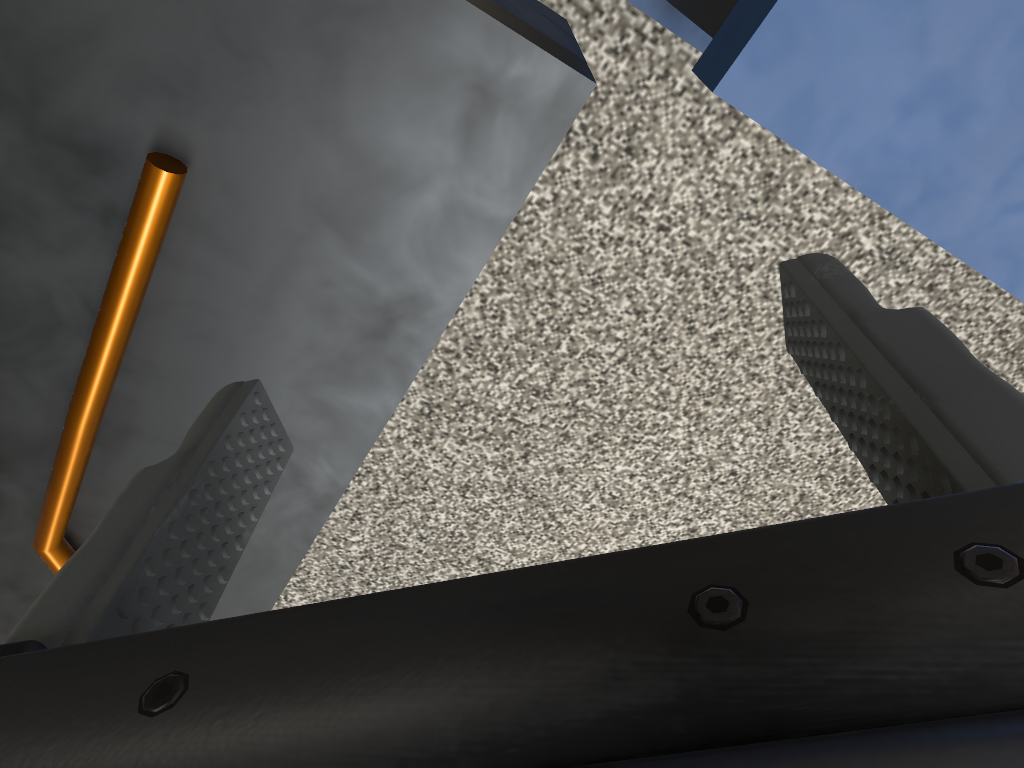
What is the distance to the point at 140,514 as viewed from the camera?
0.120 meters

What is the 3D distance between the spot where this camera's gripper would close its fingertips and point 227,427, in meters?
0.060

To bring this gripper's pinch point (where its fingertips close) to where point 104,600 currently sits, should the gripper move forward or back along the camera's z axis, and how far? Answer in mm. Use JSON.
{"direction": "back", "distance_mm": 52}

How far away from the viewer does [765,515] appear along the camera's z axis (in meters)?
1.777

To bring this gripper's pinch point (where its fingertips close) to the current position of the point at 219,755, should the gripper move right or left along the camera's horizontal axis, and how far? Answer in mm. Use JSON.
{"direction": "left", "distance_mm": 25}

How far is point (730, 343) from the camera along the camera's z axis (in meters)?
1.481

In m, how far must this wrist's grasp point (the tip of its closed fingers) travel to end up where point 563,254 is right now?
1.228

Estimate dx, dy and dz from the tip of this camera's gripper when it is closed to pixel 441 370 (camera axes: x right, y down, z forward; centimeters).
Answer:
(-14.7, -2.3, 134.8)

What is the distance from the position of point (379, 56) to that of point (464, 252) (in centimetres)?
11.0

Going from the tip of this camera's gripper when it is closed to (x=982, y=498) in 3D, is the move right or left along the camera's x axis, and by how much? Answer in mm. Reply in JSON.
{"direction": "right", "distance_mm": 39}

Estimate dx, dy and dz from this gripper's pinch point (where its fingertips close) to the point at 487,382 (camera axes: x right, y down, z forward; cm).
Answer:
(-5.2, 0.1, 136.9)

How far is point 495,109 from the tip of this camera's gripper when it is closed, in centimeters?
25.1

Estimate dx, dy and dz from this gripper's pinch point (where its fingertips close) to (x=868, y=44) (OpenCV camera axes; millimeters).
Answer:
(145, -134, 142)

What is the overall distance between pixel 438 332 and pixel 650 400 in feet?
3.842

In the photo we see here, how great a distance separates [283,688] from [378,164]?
0.353 metres

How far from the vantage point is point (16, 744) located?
0.066 meters

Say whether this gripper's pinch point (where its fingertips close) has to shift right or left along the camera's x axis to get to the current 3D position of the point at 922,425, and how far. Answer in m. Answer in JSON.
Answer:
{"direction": "right", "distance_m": 0.051}

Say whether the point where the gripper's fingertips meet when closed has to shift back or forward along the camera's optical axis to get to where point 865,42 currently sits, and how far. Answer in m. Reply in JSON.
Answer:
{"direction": "forward", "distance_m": 0.142}

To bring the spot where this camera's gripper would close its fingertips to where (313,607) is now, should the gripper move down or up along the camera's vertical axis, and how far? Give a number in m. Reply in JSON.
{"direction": "down", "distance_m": 0.027}

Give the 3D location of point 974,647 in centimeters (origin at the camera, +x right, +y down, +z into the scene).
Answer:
(3.2, 1.8, 5.1)
